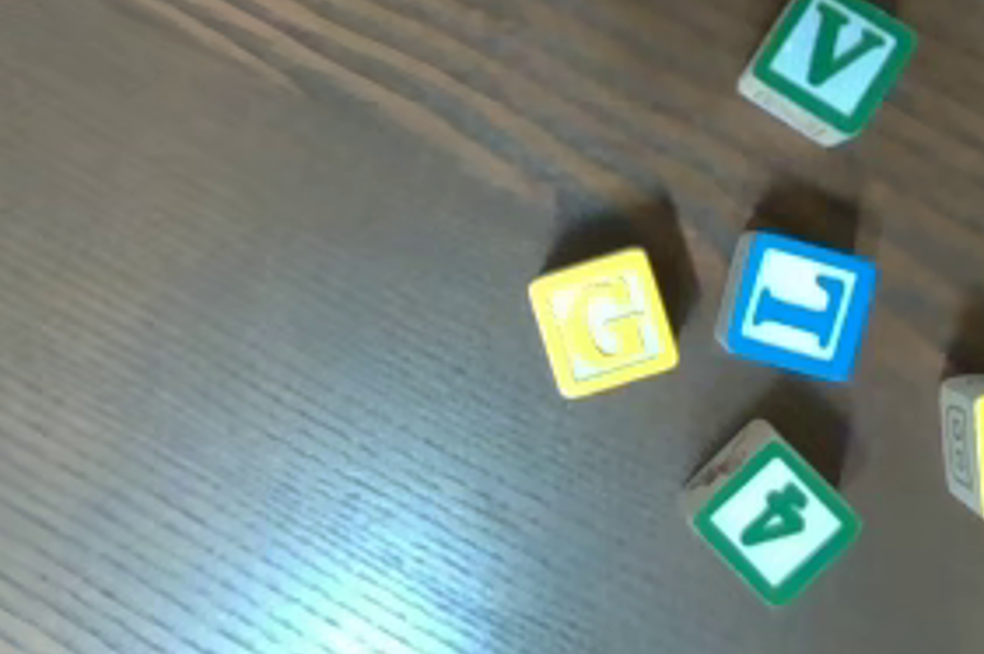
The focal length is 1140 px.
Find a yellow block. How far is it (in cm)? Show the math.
Location: (597, 299)
Edge pixels: (584, 262), (621, 383)
Apparent span = sqrt((621 - 584)^2 + (383 - 262)^2) = 127 px
Physical span: about 3.0 cm
Depth = focal length * physical span / apparent span = 1140 * 3.0 / 127 = 26.9 cm
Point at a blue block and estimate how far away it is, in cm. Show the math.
Location: (796, 295)
Edge pixels: (730, 288), (862, 324)
Apparent span = sqrt((862 - 730)^2 + (324 - 288)^2) = 137 px
Physical span: about 3.2 cm
Depth = focal length * physical span / apparent span = 1140 * 3.2 / 137 = 26.6 cm
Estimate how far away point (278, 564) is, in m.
0.310
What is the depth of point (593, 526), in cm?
30.3
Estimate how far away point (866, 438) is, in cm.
29.8
